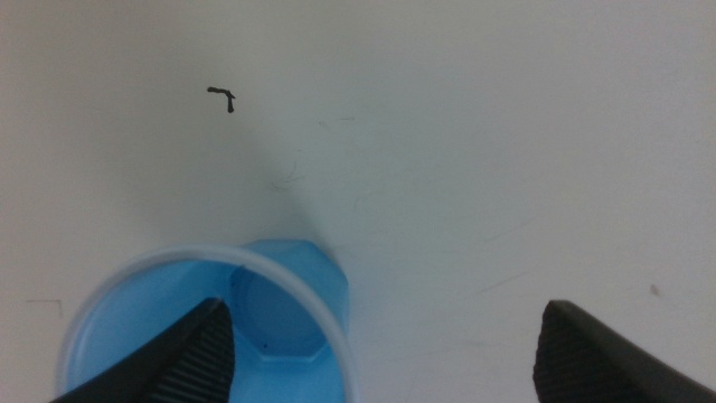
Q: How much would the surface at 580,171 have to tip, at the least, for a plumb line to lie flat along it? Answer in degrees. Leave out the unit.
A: 90
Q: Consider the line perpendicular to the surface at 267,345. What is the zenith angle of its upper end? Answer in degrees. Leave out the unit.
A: 4
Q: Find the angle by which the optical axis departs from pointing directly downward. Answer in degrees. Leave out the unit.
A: 6
